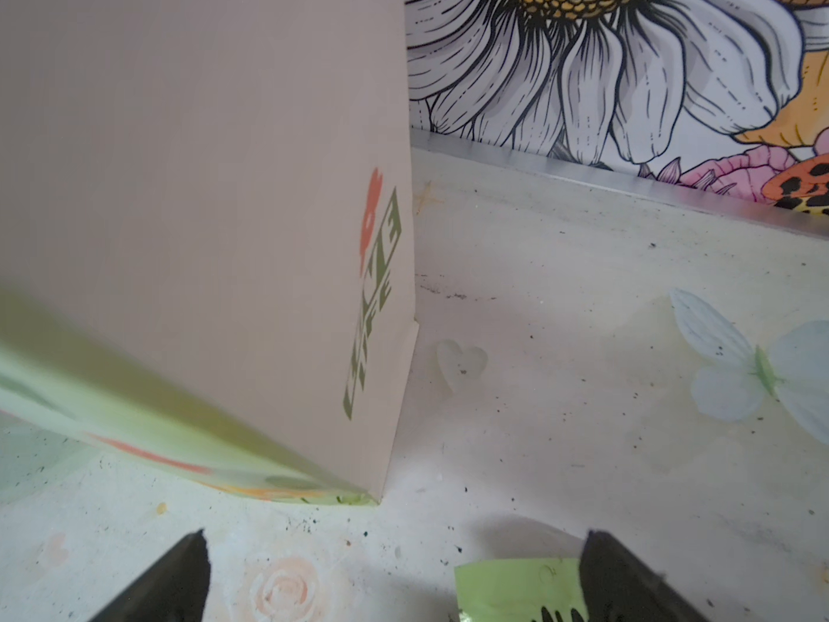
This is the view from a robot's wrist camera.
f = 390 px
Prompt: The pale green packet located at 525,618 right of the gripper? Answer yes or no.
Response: yes

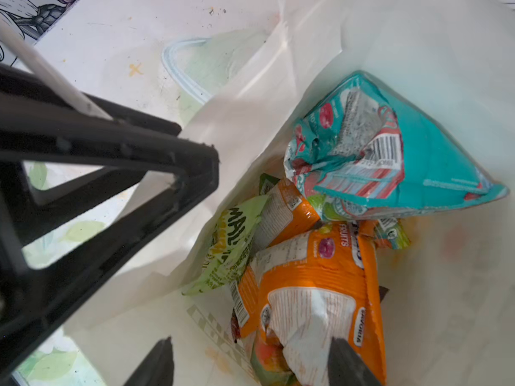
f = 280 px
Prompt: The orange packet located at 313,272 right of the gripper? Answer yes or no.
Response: yes

